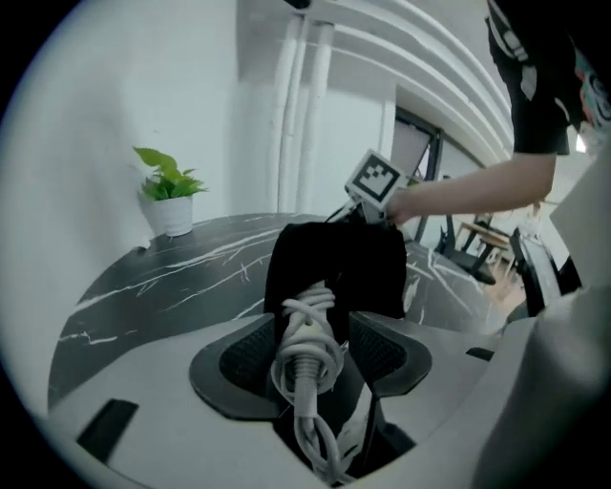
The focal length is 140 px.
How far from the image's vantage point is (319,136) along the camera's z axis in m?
0.66

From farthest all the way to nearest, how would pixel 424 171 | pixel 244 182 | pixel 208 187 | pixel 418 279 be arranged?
pixel 424 171 → pixel 244 182 → pixel 208 187 → pixel 418 279

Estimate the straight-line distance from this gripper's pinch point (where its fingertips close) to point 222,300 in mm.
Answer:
121

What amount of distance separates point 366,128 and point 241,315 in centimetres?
122.3

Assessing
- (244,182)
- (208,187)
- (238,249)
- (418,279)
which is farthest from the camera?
(244,182)

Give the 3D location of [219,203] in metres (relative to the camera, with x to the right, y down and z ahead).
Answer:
(-0.494, -0.223, 0.711)

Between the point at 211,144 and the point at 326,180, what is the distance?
709 mm

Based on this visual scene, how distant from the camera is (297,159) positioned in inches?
27.30

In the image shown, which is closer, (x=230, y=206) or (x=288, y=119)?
(x=288, y=119)

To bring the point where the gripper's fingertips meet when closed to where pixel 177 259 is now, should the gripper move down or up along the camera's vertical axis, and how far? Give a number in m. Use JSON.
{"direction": "up", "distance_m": 0.025}

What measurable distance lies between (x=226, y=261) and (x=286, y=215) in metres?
0.36

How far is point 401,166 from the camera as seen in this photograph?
4.495 feet

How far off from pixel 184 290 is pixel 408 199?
0.35 m

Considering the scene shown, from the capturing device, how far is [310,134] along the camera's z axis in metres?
0.63

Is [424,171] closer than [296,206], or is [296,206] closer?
[296,206]

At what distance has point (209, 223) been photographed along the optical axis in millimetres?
415

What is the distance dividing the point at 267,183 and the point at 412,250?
690 millimetres

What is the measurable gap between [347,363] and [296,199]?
77.1 cm

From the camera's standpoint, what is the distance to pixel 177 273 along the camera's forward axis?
18.1 cm

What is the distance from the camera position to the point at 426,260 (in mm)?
294

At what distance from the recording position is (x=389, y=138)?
0.85m

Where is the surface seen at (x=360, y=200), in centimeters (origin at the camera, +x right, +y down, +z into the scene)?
(7.6, -6.5, 20.0)

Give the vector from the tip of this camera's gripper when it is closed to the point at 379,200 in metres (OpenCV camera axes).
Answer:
(0.090, -0.115, 0.074)

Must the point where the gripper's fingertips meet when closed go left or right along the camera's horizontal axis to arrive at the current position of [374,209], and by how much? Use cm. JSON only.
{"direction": "right", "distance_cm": 8.7}

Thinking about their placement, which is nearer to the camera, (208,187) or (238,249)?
(238,249)

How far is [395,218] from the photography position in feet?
0.70

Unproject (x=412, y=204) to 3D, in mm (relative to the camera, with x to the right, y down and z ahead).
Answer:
(161, -61, 190)
